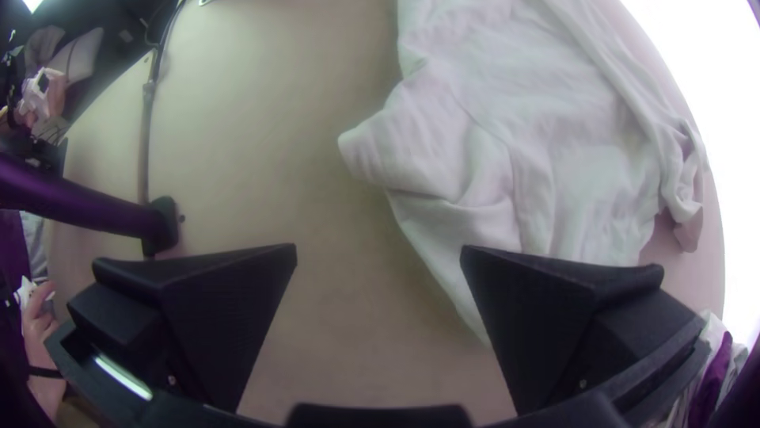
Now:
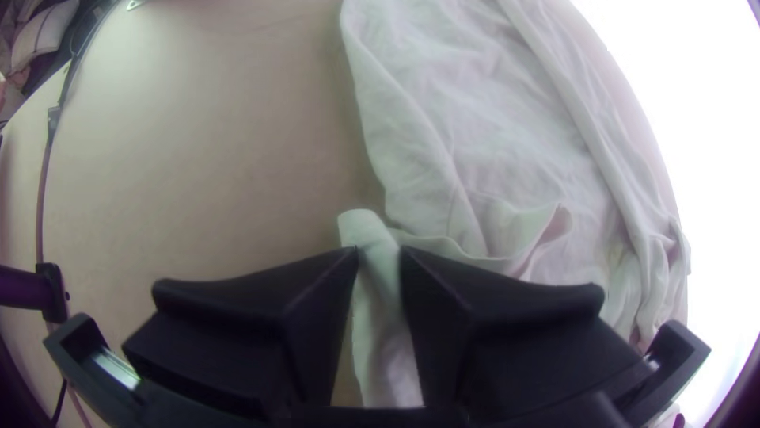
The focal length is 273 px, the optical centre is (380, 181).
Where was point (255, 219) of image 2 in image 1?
[369, 111]
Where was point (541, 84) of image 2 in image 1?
[547, 19]
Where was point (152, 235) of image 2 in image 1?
[285, 138]
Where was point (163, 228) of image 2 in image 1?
[295, 130]
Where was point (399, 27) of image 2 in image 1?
out of view
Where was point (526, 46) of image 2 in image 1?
out of view
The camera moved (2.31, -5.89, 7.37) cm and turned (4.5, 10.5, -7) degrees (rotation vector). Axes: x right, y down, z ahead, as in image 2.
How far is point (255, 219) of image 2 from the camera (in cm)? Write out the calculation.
In image 1: (369, 111)
Lens distortion: too large to triangulate
Estimated depth ≈ 12.6 cm
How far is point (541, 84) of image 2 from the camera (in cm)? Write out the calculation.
In image 1: (547, 19)
Lens distortion: too large to triangulate
Estimated depth ≈ 20.0 cm
